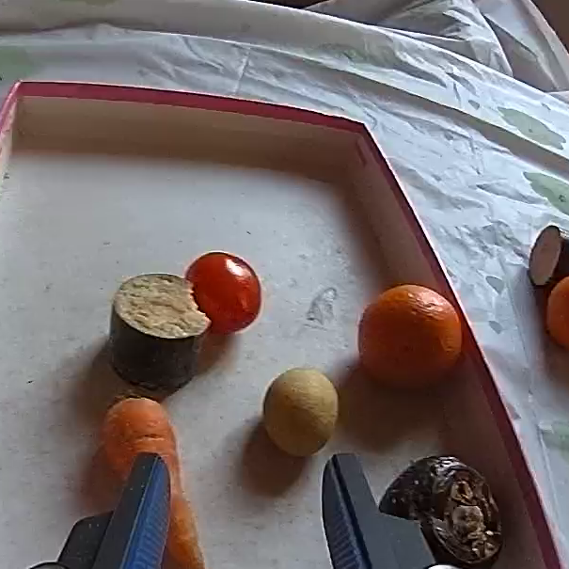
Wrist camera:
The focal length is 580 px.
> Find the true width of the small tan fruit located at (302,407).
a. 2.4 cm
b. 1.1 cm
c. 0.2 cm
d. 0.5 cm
a
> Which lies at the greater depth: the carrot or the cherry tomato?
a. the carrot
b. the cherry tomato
b
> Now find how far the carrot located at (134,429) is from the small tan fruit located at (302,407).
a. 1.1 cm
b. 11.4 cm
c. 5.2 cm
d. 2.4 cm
c
